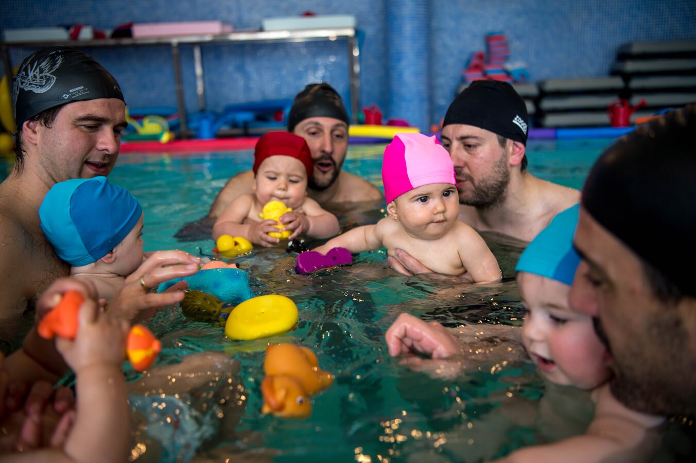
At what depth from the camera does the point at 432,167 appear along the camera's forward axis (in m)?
3.06

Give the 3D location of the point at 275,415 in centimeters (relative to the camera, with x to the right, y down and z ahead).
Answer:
(-24, 60, 181)

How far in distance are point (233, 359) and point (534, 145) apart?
900 centimetres

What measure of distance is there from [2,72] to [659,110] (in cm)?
1350

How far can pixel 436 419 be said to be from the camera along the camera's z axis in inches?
72.7

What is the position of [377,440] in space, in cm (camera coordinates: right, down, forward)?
(9, 66, 175)

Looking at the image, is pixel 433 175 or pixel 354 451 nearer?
pixel 354 451

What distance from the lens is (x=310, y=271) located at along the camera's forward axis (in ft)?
11.0

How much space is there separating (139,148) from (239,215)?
6.65 m

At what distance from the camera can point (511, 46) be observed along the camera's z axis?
39.4 feet

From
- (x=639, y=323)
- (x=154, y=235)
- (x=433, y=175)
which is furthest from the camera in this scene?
(x=154, y=235)

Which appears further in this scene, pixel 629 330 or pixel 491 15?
pixel 491 15

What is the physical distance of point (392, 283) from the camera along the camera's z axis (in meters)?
3.20

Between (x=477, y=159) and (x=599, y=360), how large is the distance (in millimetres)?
2250

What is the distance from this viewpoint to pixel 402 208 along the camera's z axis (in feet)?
10.5

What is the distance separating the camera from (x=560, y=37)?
1188cm

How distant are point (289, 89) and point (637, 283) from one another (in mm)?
11596

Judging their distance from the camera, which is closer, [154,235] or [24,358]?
[24,358]

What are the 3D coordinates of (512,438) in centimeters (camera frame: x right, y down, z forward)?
(52, 65, 175)

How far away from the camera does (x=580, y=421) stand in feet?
5.78

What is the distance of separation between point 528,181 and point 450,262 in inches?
45.1

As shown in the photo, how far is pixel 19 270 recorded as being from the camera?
95.1 inches

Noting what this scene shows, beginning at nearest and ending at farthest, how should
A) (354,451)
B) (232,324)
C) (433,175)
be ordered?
(354,451) < (232,324) < (433,175)
